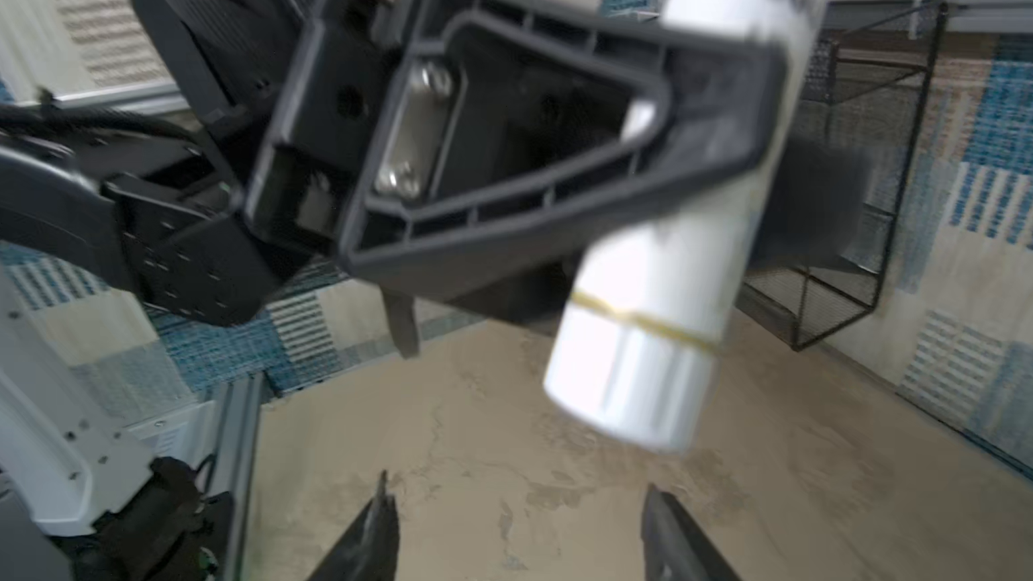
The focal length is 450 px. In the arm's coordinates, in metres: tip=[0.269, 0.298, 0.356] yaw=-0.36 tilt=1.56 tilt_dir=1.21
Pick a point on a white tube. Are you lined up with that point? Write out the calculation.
White tube: pixel (648, 311)
Where the gripper would land if it went straight down: below the image
Gap right in the image ≈ 0.024 m
Gap up in the image ≈ -0.005 m, after correcting for the viewing angle (in raw pixels, the point is above the landing spot)
Image right, in the arm's axes = (cos(yaw), sin(yaw)) = (cos(-0.36), sin(-0.36)) = (0.936, -0.352)
Image up, in the arm's axes = (-sin(yaw), cos(yaw)) = (0.352, 0.936)
Move = gap right × image right + gap up × image up = 0.024 × (0.936, -0.352) + (-0.005) × (0.352, 0.936) = (0.021, -0.013) m
Target = tip + move = (0.269, 0.298) + (0.021, -0.013) = (0.290, 0.285) m
Length of the move = √(0.021² + (-0.013)²) = 0.025 m
Lined up (within 0.02 m)? 0.025 ≥ 0.02, so no
